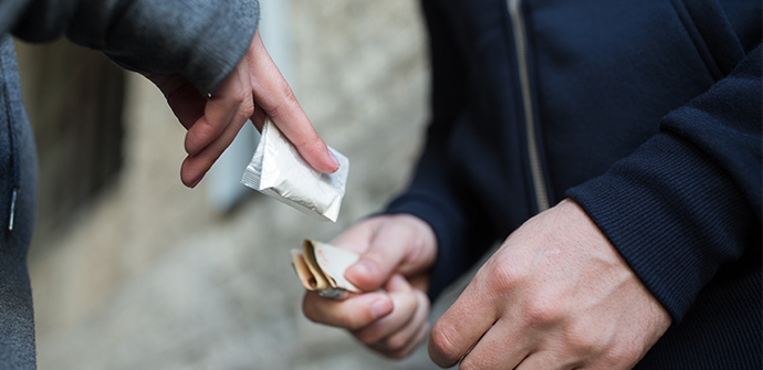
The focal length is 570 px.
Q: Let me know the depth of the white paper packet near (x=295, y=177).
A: It's about 13.5 inches away.
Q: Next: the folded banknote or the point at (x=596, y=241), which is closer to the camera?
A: The nearer one is the point at (x=596, y=241).
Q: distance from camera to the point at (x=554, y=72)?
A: Roughly 16.0 inches.
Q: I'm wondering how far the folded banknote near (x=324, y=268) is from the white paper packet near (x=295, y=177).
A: ~3.4 inches
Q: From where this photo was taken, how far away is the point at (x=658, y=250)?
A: It's about 11.9 inches away.
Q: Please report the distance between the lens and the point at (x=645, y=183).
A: That's 12.3 inches.
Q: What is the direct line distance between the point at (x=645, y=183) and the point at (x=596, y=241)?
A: They're about 1.7 inches apart.
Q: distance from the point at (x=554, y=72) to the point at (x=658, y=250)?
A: About 6.2 inches apart.
